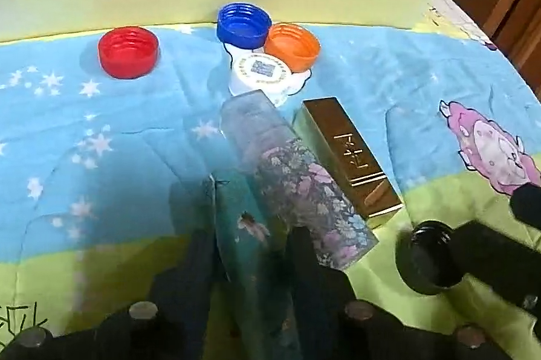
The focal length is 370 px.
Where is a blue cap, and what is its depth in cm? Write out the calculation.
Pixel: (243, 24)
Edges: (217, 17), (268, 34)
Size in pixels = sqrt((268 - 217)**2 + (34 - 17)**2) = 54 px
Physical size ~ 3.0 cm
Depth = focal length * physical size / size in pixels = 370 * 3.0 / 54 = 20.6 cm
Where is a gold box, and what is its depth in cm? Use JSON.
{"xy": [351, 163], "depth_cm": 14.3}
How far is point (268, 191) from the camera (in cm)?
13.4
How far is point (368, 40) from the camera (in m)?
0.237
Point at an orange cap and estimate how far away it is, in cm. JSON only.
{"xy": [292, 46], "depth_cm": 19.9}
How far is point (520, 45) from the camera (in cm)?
52.1
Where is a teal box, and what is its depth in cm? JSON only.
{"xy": [257, 266], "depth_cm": 11.2}
